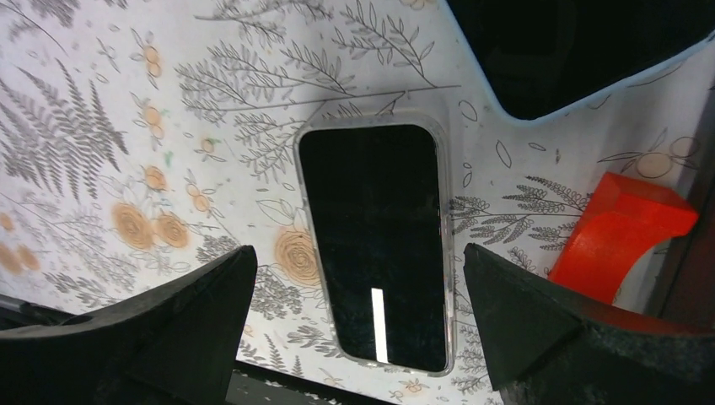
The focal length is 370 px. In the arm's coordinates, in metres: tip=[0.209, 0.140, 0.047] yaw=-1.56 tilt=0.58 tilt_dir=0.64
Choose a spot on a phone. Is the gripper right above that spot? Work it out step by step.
Phone: at (371, 172)
Spot straight below the gripper: (387, 213)
Gap right in the image: about -0.009 m
Gap up in the image: about 0.021 m
Image right, in the arm's axes = (cos(yaw), sin(yaw)) = (cos(-1.56), sin(-1.56)) = (0.011, -1.000)
Image up, in the arm's axes = (-sin(yaw), cos(yaw)) = (1.000, 0.011)
Move = gap right * image right + gap up * image up = -0.009 * (0.011, -1.000) + 0.021 * (1.000, 0.011) = (0.021, 0.009) m
Target = tip + move = (0.209, 0.140) + (0.021, 0.009) = (0.230, 0.149) m
Length of the move = sqrt(0.021^2 + 0.009^2) = 0.023 m
Lined up (within 0.02 m)? 0.023 >= 0.02, so no
